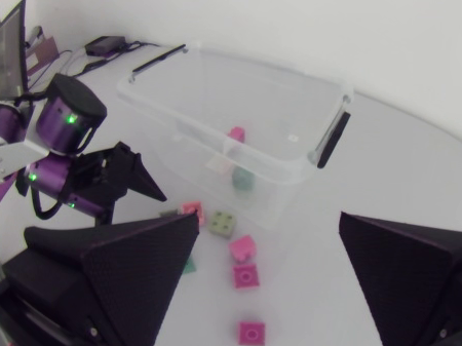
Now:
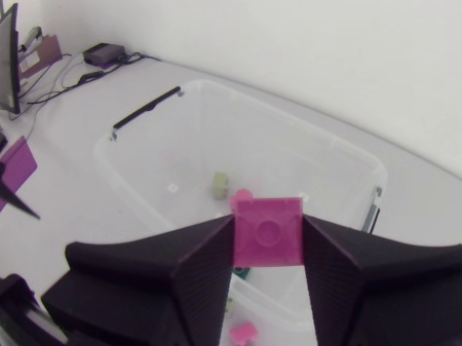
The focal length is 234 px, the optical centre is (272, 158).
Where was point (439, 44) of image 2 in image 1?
[404, 6]
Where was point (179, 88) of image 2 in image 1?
[184, 45]
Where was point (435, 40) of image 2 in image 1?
[400, 3]
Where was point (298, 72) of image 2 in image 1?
[283, 43]
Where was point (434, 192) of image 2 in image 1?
[416, 138]
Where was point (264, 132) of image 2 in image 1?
[254, 73]
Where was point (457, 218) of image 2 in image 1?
[441, 161]
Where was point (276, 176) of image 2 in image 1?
[266, 110]
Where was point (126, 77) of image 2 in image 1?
[129, 62]
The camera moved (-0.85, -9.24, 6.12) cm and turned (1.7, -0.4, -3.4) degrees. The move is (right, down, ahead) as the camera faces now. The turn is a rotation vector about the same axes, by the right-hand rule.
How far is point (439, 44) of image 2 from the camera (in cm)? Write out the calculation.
Same point in image 1: (404, 6)
Lens distortion: too large to triangulate
Estimated depth ≈ 34.4 cm
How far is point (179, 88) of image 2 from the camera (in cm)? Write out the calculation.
Same point in image 1: (184, 45)
Lens distortion: too large to triangulate
Estimated depth ≈ 28.5 cm
